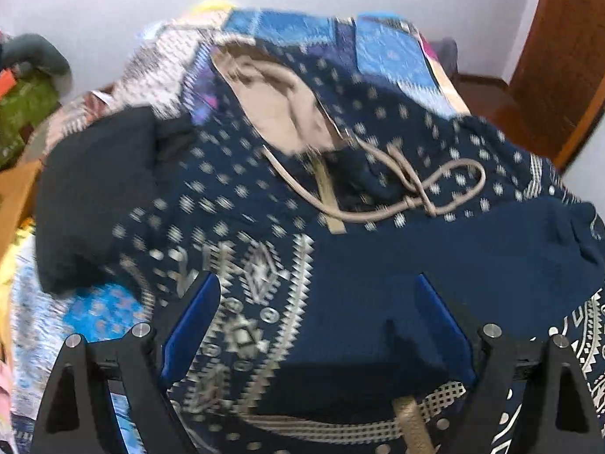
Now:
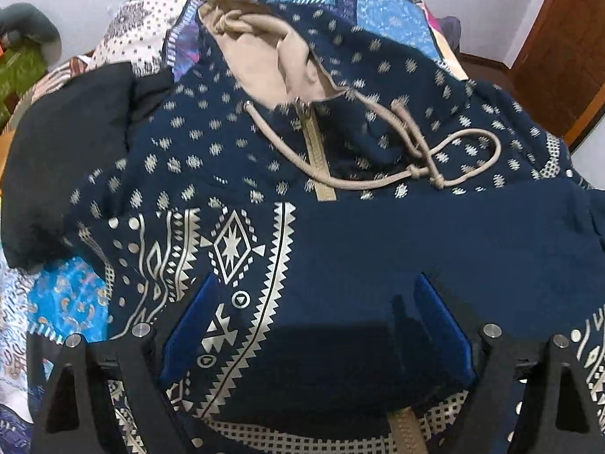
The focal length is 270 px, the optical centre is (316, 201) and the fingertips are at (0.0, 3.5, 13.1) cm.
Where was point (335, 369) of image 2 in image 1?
[349, 367]
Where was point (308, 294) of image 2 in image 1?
[326, 309]
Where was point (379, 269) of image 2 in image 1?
[383, 285]
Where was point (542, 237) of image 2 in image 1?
[524, 249]
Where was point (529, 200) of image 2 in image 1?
[514, 218]
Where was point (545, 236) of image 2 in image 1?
[527, 249]
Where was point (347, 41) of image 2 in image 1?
[348, 90]
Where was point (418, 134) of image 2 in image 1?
[411, 171]
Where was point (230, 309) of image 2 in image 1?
[262, 324]
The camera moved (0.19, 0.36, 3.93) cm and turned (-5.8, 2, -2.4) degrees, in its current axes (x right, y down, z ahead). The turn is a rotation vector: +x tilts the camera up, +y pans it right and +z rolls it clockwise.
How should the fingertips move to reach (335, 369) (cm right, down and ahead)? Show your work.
Same point in image 1: (349, 367)
Lens distortion: too large to triangulate
Depth ≈ 12.6 cm
Right of the camera ≈ 1.0 cm
Down from the camera ≈ 9.1 cm
Offset = (right, down, depth) - fingertips = (1.0, 9.1, 12.6) - (0.0, 3.5, 13.1) = (1.0, 5.6, -0.5) cm
Between the fingers? no
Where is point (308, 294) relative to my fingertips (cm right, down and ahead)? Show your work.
Same point in image 1: (326, 309)
Lens distortion: too large to triangulate
Depth ≈ 15.8 cm
Right of the camera ≈ -0.5 cm
Down from the camera ≈ 5.7 cm
Offset = (right, down, depth) - fingertips = (-0.5, 5.7, 15.8) - (0.0, 3.5, 13.1) = (-0.5, 2.2, 2.7) cm
Between the fingers? no
